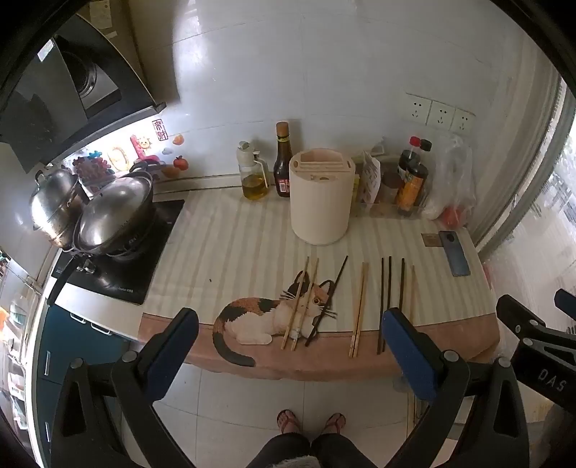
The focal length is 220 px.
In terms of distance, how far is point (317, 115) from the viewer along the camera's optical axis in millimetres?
534

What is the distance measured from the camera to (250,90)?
0.483 m

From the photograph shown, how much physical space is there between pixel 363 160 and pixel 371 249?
0.870ft

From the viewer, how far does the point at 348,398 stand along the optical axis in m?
0.892

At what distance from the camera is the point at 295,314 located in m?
0.455

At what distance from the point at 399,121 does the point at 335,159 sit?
27.4 centimetres

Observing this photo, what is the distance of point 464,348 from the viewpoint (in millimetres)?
358

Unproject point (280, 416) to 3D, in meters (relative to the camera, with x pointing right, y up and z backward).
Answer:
(-0.047, -0.848, -0.838)

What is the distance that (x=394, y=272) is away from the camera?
1.640 feet

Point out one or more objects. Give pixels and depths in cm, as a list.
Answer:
- striped cat-print mat [223, 252]: 56.8 cm
- phone [454, 254]: 50.7 cm
- cream cylindrical utensil holder [320, 196]: 45.2 cm

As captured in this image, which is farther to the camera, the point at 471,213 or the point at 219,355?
the point at 471,213

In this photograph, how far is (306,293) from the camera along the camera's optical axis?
485mm

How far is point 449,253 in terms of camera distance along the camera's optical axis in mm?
509

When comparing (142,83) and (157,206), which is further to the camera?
(157,206)

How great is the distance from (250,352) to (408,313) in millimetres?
358

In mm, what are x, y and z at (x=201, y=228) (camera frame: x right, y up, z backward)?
(-264, 45, -623)

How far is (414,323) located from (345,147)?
52.1 cm

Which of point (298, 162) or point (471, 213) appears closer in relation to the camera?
point (298, 162)
